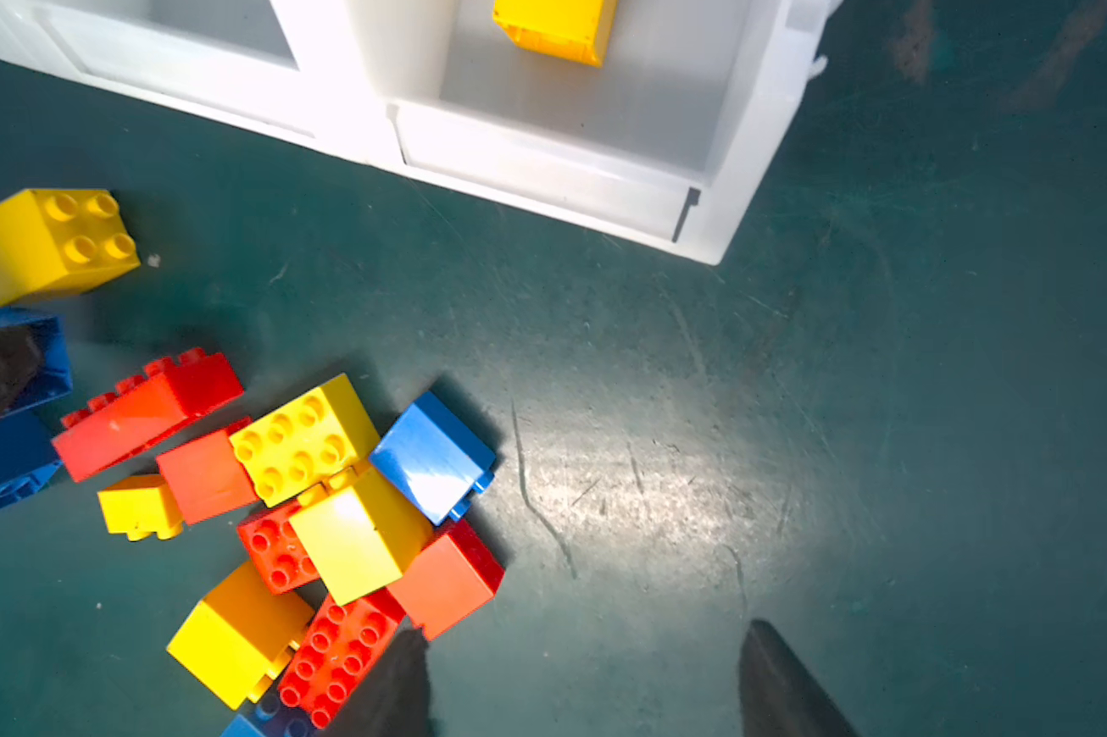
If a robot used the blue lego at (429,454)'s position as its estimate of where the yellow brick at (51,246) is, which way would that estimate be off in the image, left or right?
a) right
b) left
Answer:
a
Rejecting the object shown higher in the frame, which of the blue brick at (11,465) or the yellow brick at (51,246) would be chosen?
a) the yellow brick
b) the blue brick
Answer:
b
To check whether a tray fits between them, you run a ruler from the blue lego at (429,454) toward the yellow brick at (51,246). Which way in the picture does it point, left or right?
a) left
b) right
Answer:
a
